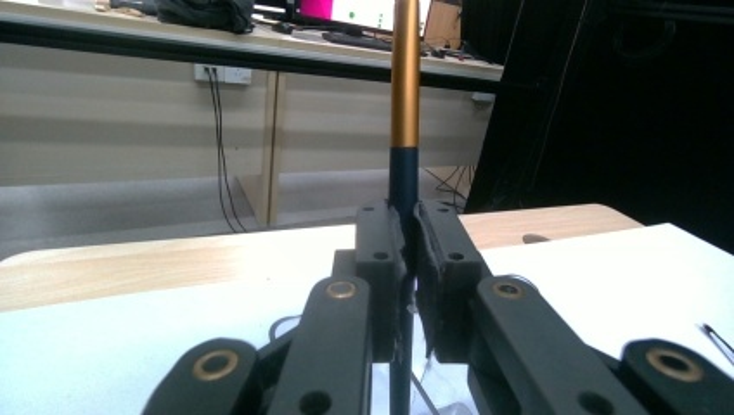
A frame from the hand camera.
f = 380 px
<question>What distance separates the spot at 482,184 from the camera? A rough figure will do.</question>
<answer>Roughly 59 in.</answer>
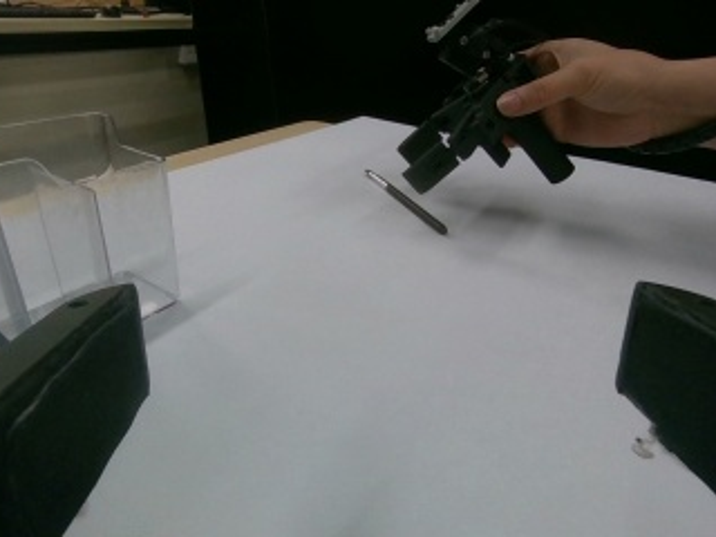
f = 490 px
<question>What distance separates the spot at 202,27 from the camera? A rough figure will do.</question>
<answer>Roughly 52 in.</answer>
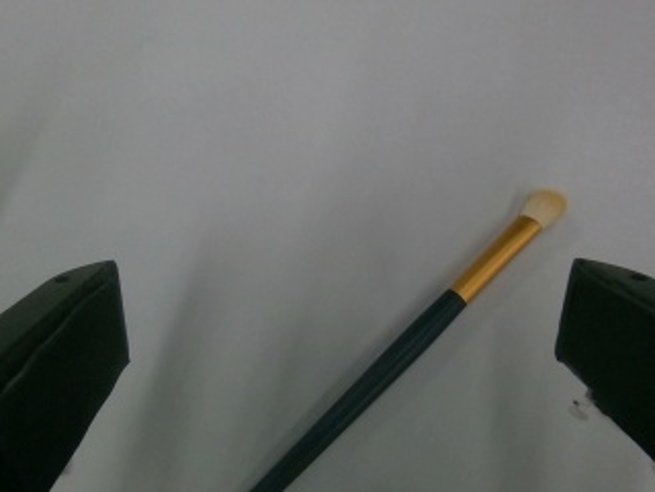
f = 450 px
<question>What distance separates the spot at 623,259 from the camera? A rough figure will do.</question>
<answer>Roughly 6 in.</answer>
